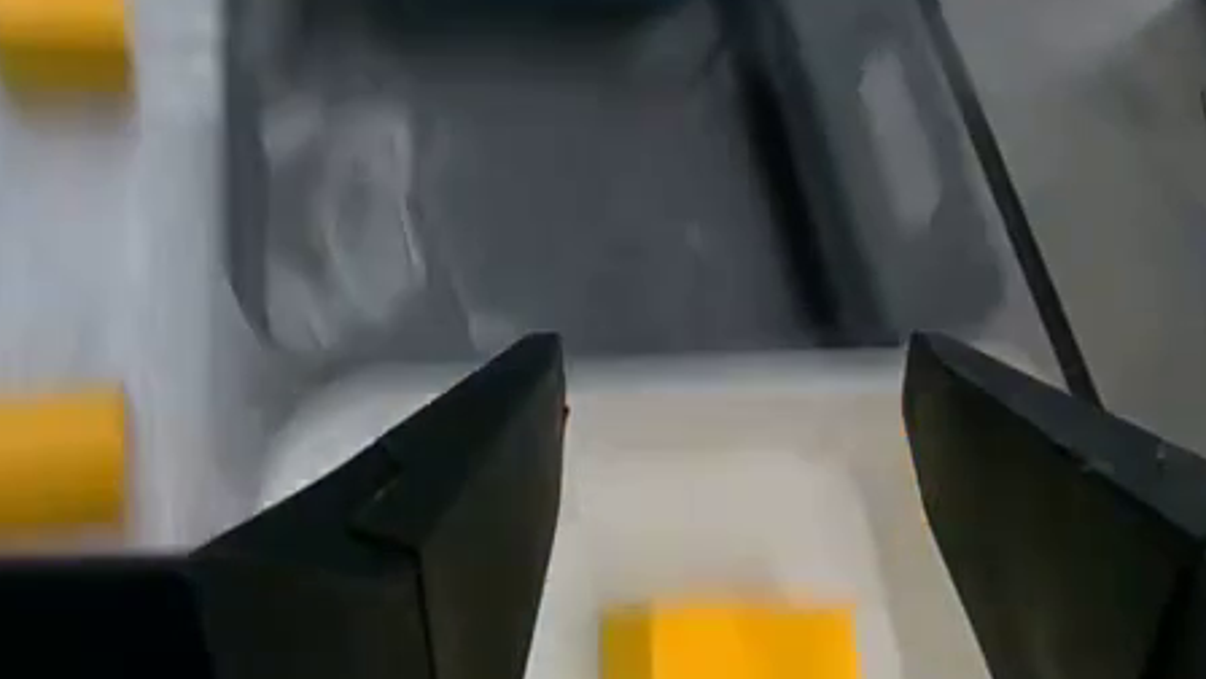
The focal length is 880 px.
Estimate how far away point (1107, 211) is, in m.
1.898
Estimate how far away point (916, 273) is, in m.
0.270
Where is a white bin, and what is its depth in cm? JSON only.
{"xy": [642, 418], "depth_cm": 26.3}
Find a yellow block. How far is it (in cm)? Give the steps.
Location: (725, 658)
Endpoints: (601, 658), (860, 658)
Size in the image = 860 - 601 = 259 px
Real size ~ 6.8 cm
Depth = focal length * real size / size in the image = 880 * 6.8 / 259 = 23.1 cm
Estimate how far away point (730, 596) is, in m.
0.258
